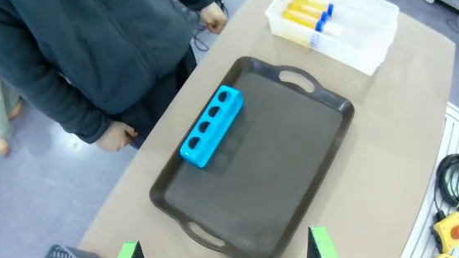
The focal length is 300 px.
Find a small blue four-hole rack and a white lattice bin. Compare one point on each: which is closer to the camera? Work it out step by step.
Small blue four-hole rack: pixel (212, 124), depth ≈ 58.4 cm
White lattice bin: pixel (360, 26), depth ≈ 64.7 cm
Depths: 58.4 < 64.7
Closer: small blue four-hole rack
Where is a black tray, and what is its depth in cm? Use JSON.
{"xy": [281, 174], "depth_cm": 57.7}
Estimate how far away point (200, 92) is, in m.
0.683
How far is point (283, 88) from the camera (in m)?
0.637
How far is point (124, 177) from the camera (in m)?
0.657
